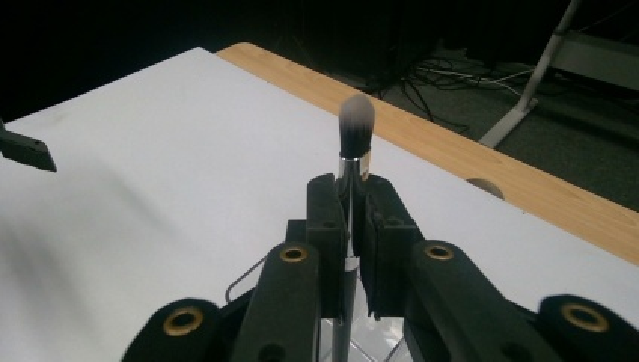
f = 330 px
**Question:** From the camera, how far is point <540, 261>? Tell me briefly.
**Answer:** That's 0.304 m.

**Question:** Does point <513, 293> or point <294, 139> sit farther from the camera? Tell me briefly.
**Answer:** The farther one is point <294, 139>.

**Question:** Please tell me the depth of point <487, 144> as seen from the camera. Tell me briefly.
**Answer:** Roughly 1.391 m.

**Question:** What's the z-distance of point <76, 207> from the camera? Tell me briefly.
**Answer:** About 0.357 m.

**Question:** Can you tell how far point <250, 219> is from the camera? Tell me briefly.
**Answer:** It's about 0.343 m away.

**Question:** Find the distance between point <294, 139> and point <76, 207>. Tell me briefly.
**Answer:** I'd say 0.259 m.

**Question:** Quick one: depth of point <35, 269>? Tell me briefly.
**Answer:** Roughly 0.306 m.

